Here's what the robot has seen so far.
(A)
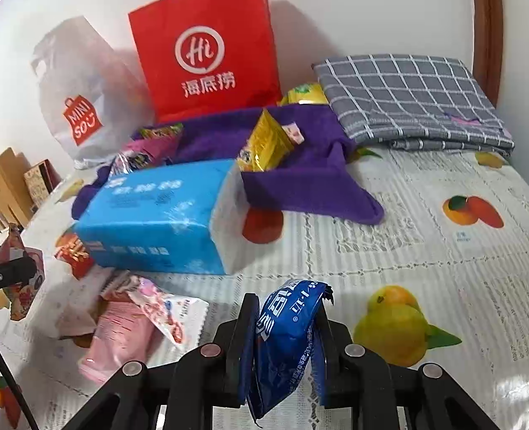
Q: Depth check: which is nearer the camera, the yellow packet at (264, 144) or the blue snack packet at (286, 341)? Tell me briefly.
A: The blue snack packet.
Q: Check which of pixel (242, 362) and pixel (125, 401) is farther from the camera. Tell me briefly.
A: Probably pixel (242, 362).
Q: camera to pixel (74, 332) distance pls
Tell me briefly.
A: It's roughly 0.165 m from the lens.
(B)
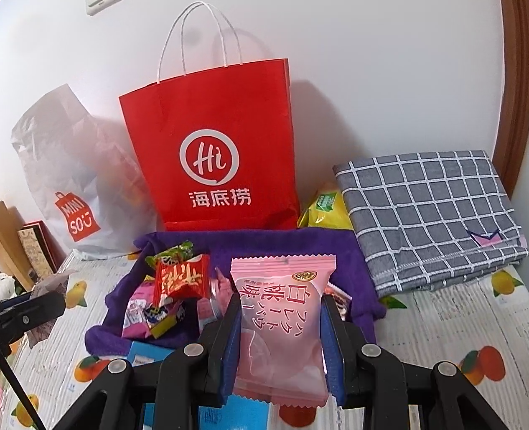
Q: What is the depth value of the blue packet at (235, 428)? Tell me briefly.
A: About 0.149 m.
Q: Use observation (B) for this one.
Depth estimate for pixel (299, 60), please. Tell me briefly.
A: It's about 0.368 m away.
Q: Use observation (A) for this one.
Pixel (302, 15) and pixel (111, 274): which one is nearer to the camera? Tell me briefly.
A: Looks like pixel (111, 274).
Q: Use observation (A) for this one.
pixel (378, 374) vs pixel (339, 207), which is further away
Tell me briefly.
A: Pixel (339, 207) lies farther out.
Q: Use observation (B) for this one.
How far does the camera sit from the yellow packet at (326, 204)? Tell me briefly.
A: Somewhere near 0.393 m.
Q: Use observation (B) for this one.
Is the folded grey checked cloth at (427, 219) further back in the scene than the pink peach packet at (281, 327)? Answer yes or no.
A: yes
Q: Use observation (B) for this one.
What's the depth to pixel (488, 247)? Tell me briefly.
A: Close to 0.289 m.
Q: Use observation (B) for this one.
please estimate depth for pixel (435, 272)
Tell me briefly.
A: Roughly 0.274 m from the viewpoint.
